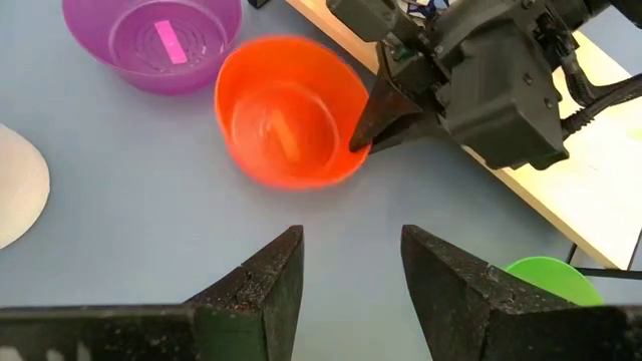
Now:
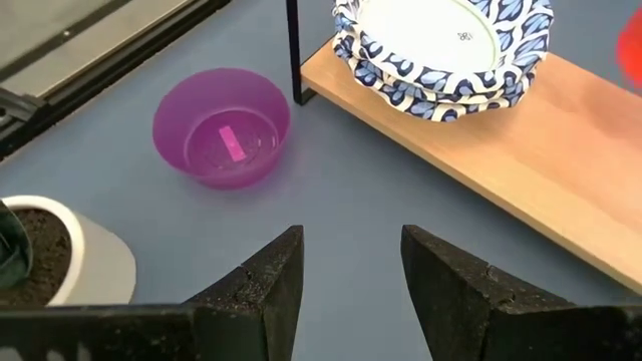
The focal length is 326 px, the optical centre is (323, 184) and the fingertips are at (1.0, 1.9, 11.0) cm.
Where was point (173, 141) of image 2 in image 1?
[94, 26]
